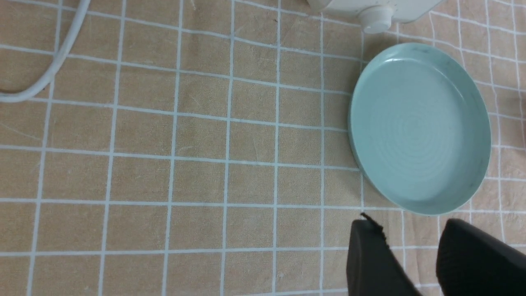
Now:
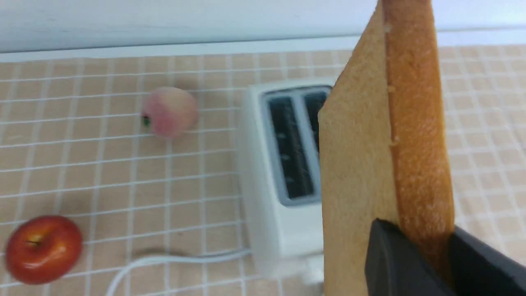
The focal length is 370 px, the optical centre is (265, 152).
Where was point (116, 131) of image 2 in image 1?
out of view
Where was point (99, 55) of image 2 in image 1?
out of view
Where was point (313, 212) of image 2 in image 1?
out of view
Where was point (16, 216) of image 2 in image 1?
out of view
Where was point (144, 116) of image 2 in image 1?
out of view
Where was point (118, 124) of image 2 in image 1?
out of view
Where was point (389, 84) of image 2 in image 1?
out of view
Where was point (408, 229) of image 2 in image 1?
on the gripper
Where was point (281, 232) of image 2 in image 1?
out of view
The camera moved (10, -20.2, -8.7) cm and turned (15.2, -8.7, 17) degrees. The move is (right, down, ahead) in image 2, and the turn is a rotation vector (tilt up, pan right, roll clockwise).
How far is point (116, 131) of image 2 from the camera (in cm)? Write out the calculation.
Same point in image 1: out of view, so can't triangulate
Depth by eye ≈ 54.9 cm
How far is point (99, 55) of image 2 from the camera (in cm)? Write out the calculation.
Same point in image 1: out of view, so can't triangulate
Depth by eye ≈ 60.4 cm
